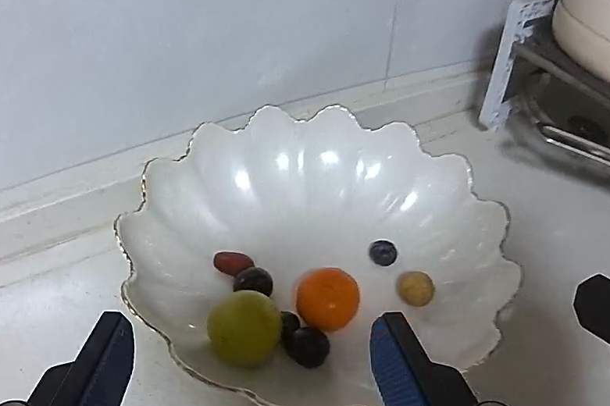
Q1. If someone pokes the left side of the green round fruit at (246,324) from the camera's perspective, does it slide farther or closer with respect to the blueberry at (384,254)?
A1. closer

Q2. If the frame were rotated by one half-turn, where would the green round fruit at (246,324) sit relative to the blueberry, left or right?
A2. right

